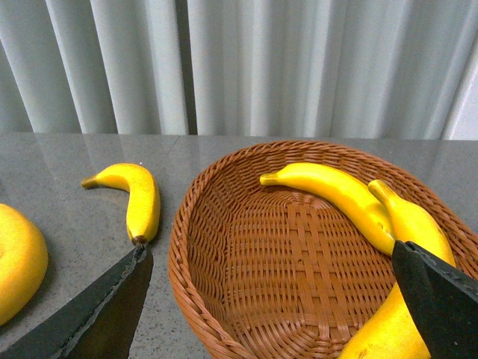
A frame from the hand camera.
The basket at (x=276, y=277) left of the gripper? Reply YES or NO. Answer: NO.
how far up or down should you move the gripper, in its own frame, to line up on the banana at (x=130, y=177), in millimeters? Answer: Down by 125 mm.
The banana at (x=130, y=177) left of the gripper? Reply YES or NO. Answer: YES.
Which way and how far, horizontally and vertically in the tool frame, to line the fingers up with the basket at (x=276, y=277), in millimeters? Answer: Right by 27 mm, down by 149 mm.
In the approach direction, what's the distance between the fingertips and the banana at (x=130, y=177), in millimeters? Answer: ~276 mm.
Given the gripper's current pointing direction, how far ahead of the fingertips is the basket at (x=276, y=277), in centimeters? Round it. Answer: ~12 cm.
